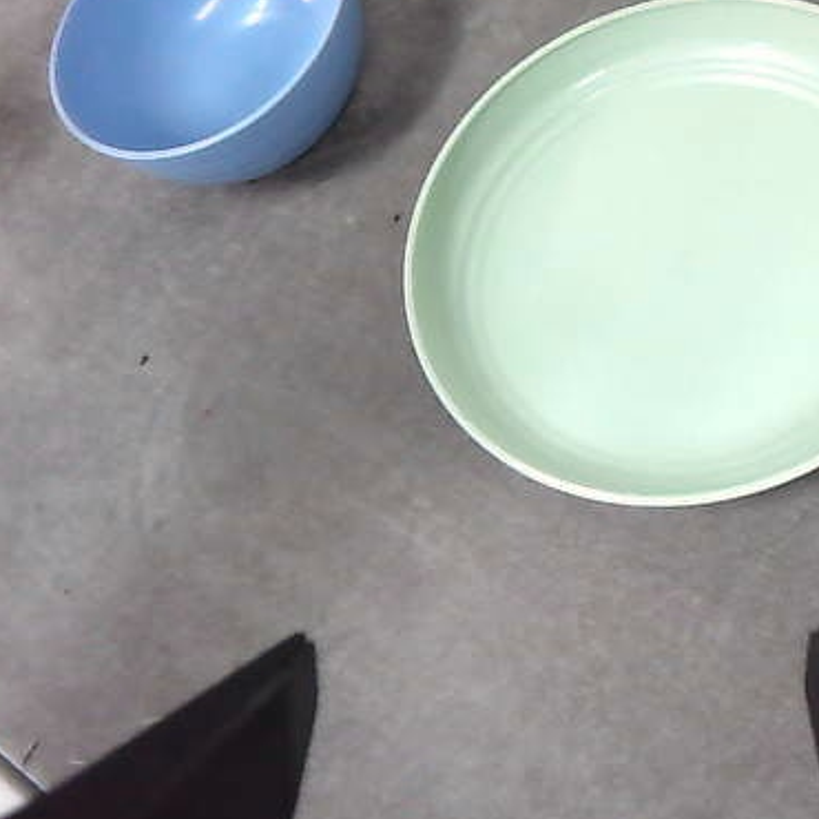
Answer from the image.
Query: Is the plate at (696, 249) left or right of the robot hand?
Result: Right!
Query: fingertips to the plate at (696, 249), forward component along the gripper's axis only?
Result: About 259 millimeters.
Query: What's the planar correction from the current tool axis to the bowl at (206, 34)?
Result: Move 162 millimeters left and 72 millimeters up to align with the bowl at (206, 34).
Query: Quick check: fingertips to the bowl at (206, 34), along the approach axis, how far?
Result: Roughly 391 millimeters.
